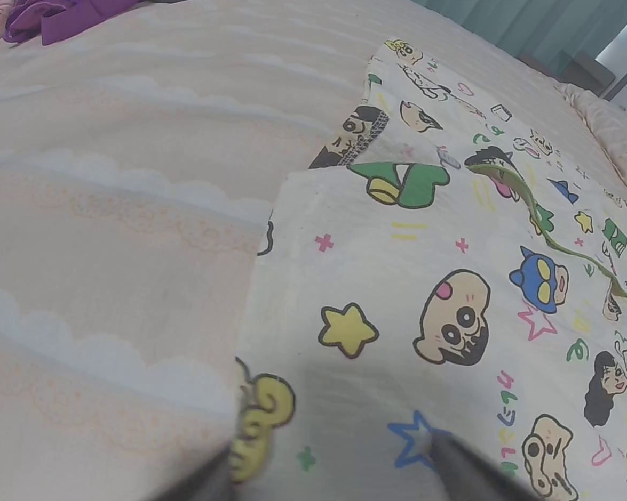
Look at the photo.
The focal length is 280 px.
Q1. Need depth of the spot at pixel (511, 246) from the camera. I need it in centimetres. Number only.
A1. 13.2

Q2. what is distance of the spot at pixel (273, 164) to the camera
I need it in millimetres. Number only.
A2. 139

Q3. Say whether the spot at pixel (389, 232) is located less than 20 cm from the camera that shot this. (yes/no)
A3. yes

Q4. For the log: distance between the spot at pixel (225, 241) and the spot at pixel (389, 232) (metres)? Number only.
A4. 0.068

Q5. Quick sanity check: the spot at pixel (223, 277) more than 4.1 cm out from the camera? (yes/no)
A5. yes

